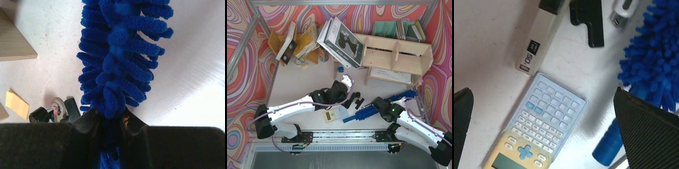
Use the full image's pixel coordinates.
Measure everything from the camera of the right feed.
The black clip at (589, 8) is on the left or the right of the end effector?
From what I can see, right.

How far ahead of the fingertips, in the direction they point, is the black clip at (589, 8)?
17.2 centimetres in the pointing direction.

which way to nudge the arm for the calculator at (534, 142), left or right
That's left.

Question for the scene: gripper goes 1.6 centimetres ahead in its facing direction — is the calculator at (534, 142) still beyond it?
Yes

